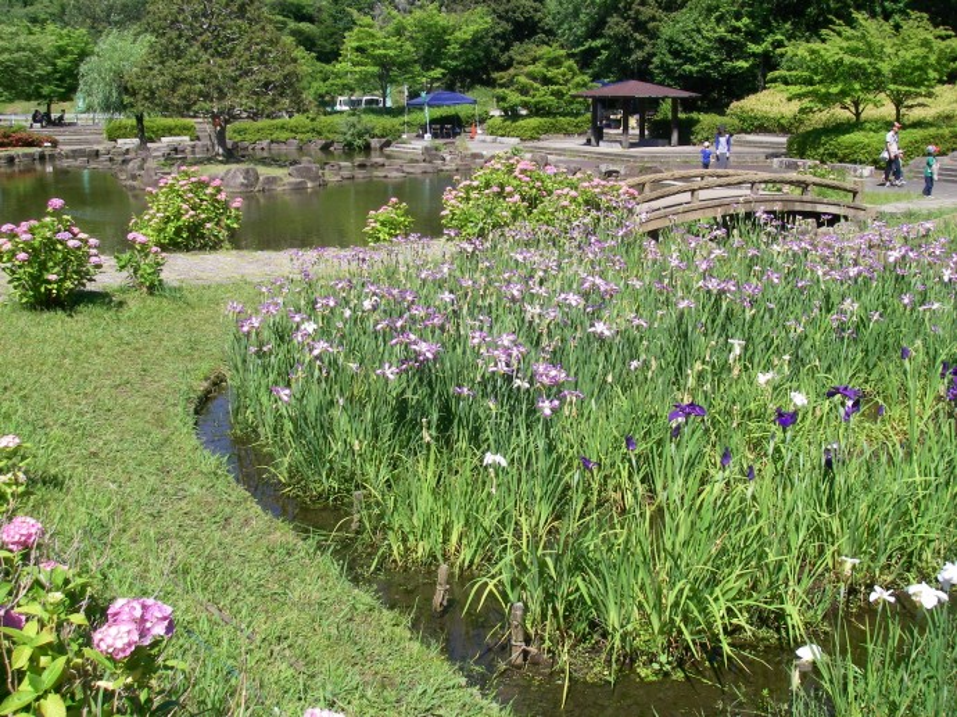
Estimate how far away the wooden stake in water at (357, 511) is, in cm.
499.8
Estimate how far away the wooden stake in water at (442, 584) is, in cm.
430.1
